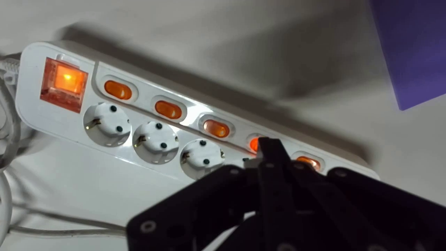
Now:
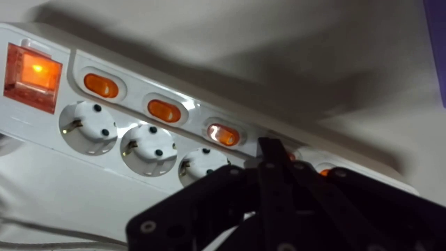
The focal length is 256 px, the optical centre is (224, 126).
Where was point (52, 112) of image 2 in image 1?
[78, 112]
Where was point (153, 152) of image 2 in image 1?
[159, 145]
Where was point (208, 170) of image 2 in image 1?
[205, 160]
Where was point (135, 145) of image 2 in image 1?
[144, 139]
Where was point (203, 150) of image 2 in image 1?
[200, 142]
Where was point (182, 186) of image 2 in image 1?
[183, 172]
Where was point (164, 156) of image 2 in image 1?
[168, 148]
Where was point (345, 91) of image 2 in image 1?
[317, 92]
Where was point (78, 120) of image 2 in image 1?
[98, 118]
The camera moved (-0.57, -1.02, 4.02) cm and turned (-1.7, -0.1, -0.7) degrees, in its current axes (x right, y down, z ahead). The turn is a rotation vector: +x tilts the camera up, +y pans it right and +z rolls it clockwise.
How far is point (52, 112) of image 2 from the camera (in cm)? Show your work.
In image 1: (78, 112)
Lens distortion: small
Without the rotation = (78, 112) rotated by (1.7, 0.1, 0.7) degrees = (79, 103)
Disparity in x = 79 - 52 = 27 px
Pixels from centre = 79 - 224 = -145 px
Depth = (focal length * move right - pixels from centre * move ahead) / disparity = (256 * (-0.57) - (-145) * 4.02) / 27 = (-145.92 - (-582.9)) / 27 = 436.98 / 27 = 16.2 cm
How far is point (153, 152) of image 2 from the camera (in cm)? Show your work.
In image 1: (159, 145)
Lens distortion: small
Without the rotation = (159, 145) rotated by (1.7, 0.1, 0.7) degrees = (159, 137)
Disparity in y = 137 - 152 = -15 px
Pixels from centre = 137 - 126 = 11 px
Depth = (focal length * move down - pixels from centre * move ahead) / disparity = (256 * (-1.02) - 11 * 4.02) / (-15) = (-261.12 - 44.22) / (-15) = -305.34 / (-15) = 20.4 cm
